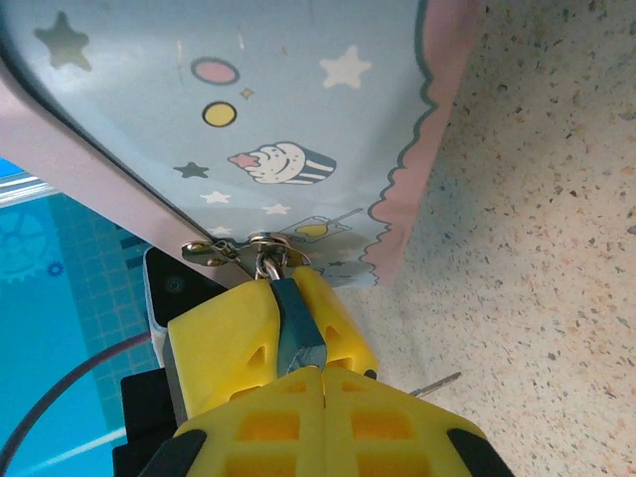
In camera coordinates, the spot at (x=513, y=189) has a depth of 6.0 inches.
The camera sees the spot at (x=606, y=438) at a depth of 5.8 inches.
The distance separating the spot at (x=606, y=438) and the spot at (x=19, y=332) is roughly 34.2 inches.
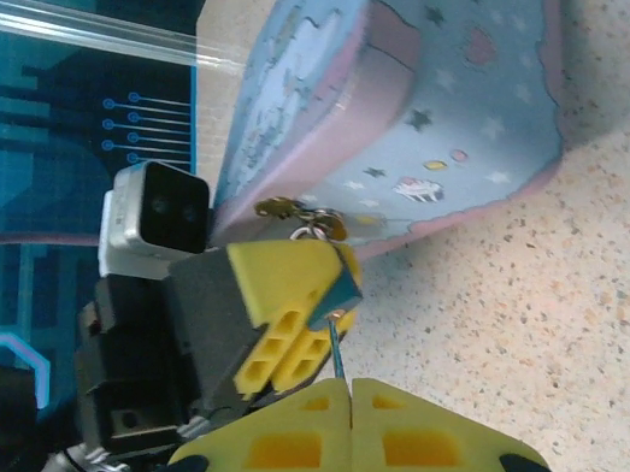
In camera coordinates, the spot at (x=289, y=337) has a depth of 6.8 inches.
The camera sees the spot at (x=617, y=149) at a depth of 6.1 inches.
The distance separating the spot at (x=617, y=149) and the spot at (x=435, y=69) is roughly 3.2 inches.
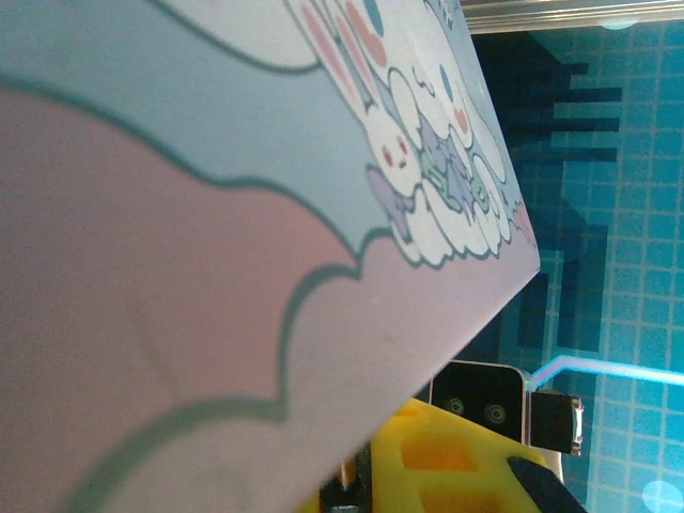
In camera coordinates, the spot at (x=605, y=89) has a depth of 22.9 inches.
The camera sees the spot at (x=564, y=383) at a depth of 22.3 inches.
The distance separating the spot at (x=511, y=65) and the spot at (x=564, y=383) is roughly 18.4 inches.
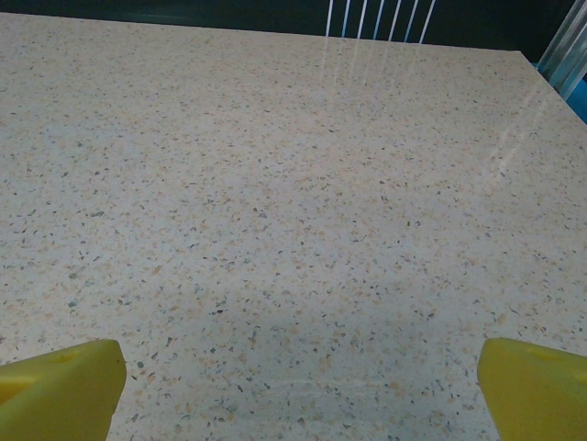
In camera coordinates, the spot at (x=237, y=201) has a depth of 9.3 inches.
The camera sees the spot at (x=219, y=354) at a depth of 6.7 inches.
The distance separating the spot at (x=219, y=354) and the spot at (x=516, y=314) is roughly 6.3 inches.
